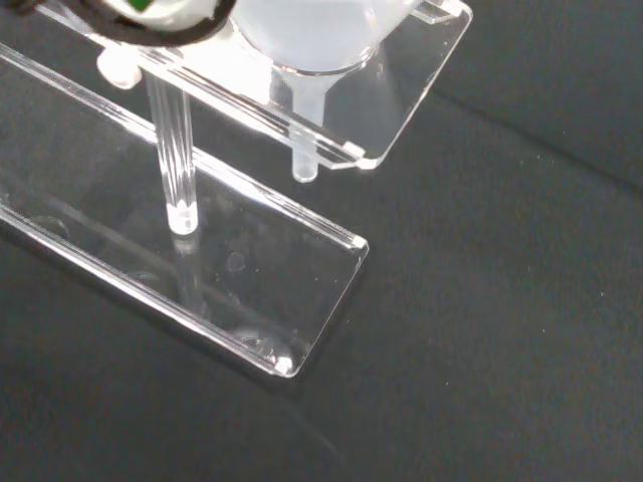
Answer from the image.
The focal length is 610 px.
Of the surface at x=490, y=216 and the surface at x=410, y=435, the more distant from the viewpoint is the surface at x=490, y=216.
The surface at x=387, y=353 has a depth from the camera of thirty-four centimetres.
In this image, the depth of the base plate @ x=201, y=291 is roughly thirty-four centimetres.
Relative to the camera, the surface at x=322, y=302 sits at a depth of thirty-five centimetres.
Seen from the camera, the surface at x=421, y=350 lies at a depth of thirty-four centimetres.
